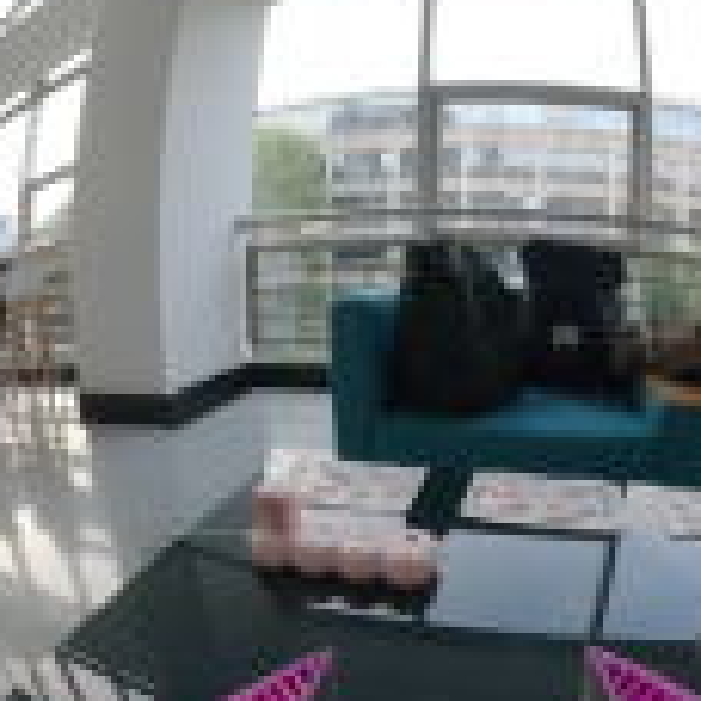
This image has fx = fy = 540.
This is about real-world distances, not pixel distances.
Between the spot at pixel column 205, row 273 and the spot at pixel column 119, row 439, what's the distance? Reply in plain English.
Straight-line distance, the spot at pixel column 205, row 273 to the spot at pixel column 119, row 439: 1.07m.
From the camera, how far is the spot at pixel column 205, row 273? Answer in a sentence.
The spot at pixel column 205, row 273 appears at a camera distance of 3.12m.
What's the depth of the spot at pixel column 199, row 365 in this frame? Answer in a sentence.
The estimated depth of the spot at pixel column 199, row 365 from the camera is 3.09m.
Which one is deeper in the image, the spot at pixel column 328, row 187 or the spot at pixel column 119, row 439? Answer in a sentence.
Looking at the spot at pixel column 119, row 439 and the spot at pixel column 328, row 187, the one further back is the spot at pixel column 328, row 187.
